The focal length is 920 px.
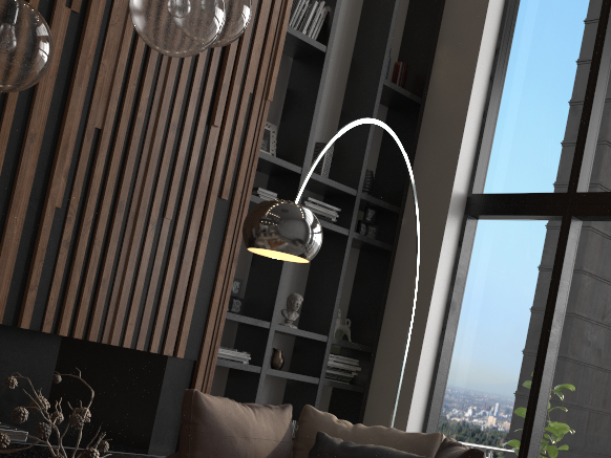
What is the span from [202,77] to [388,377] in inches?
95.4

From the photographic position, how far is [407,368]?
6.24 m

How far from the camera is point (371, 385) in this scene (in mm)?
6458

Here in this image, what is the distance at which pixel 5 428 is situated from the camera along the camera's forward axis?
4759 mm

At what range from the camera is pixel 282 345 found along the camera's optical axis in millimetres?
6381

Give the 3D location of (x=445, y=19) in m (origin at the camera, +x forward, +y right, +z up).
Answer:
(6.86, 1.03, 1.52)

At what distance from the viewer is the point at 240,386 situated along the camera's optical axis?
5.95 m

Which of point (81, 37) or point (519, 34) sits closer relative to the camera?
point (81, 37)

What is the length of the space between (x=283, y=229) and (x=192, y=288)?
1875 mm

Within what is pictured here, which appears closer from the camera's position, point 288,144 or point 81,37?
point 81,37

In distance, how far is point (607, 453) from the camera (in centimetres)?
525

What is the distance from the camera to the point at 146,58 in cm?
513

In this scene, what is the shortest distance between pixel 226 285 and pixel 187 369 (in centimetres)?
54

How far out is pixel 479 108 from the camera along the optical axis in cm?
653

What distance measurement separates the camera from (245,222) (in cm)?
364

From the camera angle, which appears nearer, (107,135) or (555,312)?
(107,135)

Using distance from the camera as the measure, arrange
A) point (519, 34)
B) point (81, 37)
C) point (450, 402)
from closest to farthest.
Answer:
point (81, 37) < point (450, 402) < point (519, 34)

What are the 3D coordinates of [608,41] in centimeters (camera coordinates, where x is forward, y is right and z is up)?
(597, 196, 121)

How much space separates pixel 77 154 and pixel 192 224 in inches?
30.1

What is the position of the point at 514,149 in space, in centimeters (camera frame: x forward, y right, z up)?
(640, 146, 55)

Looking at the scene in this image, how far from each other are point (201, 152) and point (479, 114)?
219cm

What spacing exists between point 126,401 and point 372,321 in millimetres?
2034

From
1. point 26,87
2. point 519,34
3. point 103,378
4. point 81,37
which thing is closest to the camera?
point 26,87
